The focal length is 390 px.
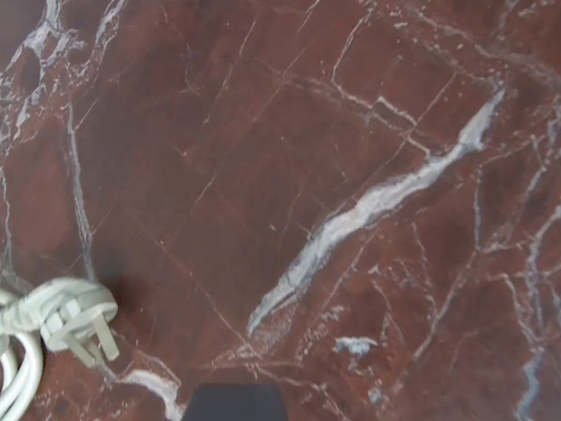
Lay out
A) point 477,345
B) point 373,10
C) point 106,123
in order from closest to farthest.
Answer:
point 477,345 → point 373,10 → point 106,123

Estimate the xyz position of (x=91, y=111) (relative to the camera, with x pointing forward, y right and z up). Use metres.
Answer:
(0.209, -0.108, 0.052)

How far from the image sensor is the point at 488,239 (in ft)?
0.50

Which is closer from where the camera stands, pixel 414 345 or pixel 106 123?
pixel 414 345

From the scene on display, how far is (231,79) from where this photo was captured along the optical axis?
0.19 meters

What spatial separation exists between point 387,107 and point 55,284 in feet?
0.54

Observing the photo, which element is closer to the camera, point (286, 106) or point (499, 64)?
point (499, 64)

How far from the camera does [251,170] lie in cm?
17.9

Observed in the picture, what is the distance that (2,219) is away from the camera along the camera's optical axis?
0.22 m

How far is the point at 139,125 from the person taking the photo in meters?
0.20

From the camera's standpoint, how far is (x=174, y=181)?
18.9cm

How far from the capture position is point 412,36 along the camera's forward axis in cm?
16.7

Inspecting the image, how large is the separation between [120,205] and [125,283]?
0.126 feet

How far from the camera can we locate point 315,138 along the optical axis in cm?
17.3

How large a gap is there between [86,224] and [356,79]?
153mm

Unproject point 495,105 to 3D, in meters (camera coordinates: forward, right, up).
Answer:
(0.156, 0.077, 0.035)

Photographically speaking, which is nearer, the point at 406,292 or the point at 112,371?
the point at 406,292

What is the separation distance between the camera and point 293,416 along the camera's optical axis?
161 mm

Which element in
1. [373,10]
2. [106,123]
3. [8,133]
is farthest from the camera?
[8,133]

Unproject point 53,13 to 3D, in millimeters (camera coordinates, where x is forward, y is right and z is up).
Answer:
(226, -140, 113)

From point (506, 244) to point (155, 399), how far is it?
16.1 cm
